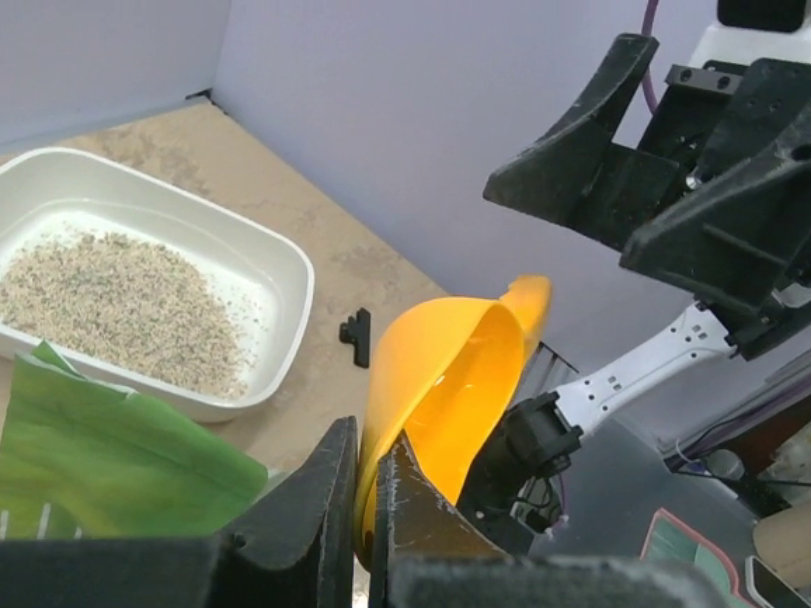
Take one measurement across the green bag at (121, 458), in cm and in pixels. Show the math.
Physical size ≈ 12.6 cm
Opposite edges: (2, 436), (264, 485)
Apparent size = √((264 − 2)² + (485 − 436)²) = 267 px
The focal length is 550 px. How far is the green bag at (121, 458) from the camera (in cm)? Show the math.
Depth = focal length × physical size / apparent size = 550 × 12.6 / 267 = 26.0 cm
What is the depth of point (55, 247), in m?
0.629
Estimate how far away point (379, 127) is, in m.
0.870
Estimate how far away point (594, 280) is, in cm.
83.0
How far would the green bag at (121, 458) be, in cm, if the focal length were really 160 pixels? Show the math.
Depth = focal length × physical size / apparent size = 160 × 12.6 / 267 = 7.6 cm
